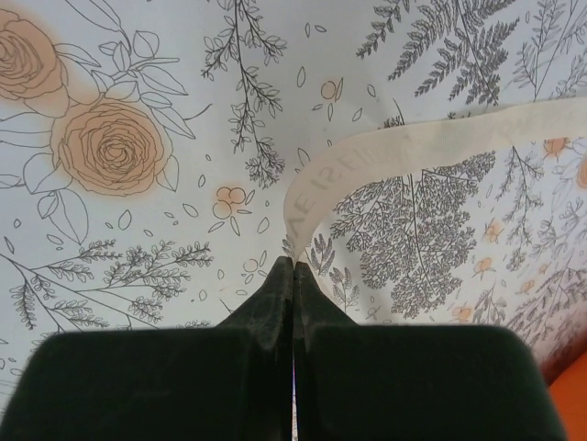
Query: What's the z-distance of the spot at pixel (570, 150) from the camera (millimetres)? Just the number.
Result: 232
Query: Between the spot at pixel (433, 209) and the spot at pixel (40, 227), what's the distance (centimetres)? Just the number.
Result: 20.1
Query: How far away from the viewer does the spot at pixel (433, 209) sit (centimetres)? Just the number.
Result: 21.5
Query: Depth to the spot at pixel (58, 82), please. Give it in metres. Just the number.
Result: 0.124
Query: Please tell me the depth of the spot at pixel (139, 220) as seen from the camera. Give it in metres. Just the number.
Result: 0.158
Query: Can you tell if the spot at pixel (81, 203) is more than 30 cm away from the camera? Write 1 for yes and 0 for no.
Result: 0
